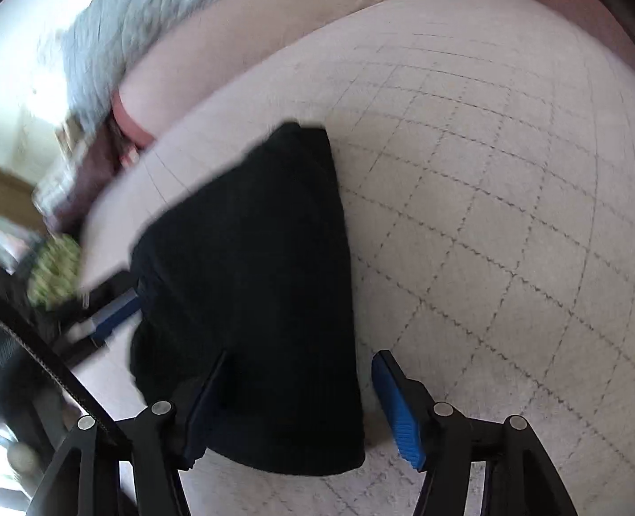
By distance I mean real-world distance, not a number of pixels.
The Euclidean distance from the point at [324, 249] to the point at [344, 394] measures seven centimetres.
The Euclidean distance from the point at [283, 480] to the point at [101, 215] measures eighty-two centimetres.
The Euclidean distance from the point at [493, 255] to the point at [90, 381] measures fifty-five centimetres.
